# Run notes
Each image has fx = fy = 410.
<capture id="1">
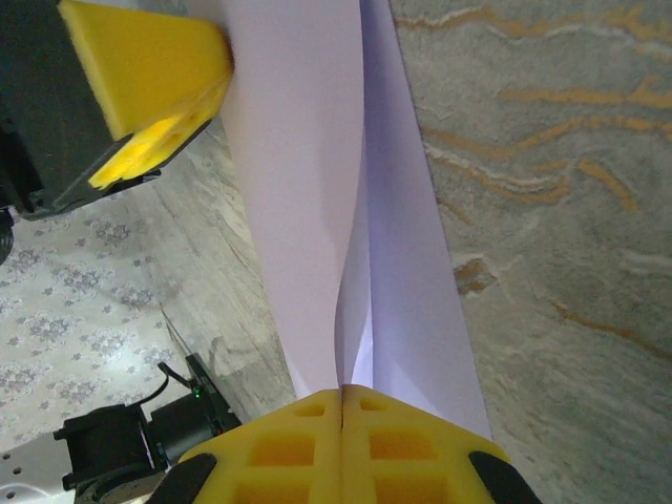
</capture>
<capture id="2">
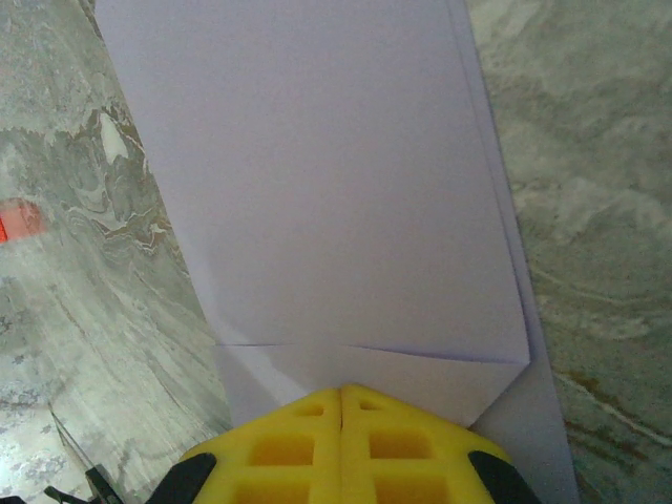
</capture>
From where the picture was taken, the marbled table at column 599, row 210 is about 4.9 centimetres away.
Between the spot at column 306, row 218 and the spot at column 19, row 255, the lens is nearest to the spot at column 306, row 218.
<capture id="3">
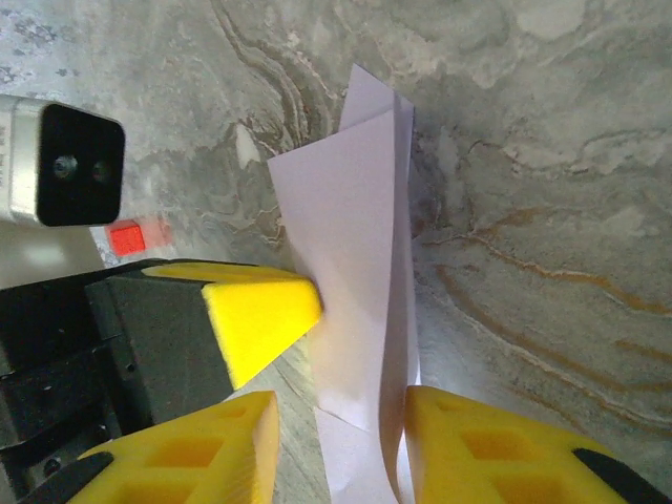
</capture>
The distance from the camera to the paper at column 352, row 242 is 12.1 centimetres.
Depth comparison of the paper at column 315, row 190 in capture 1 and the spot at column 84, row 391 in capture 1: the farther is the spot at column 84, row 391 in capture 1.
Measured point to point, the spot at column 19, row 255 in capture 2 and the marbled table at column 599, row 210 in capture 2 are 46.2 centimetres apart.
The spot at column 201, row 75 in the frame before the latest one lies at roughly 9.7 centimetres from the camera.
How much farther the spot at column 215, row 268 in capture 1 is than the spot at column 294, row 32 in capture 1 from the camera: 15.4 centimetres.
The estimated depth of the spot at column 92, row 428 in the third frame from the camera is 14.0 centimetres.
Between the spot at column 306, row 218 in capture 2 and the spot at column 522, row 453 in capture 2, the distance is 5.8 centimetres.
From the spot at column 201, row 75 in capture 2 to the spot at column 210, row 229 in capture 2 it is 4.0 centimetres.
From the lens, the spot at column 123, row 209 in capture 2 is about 15.8 centimetres away.
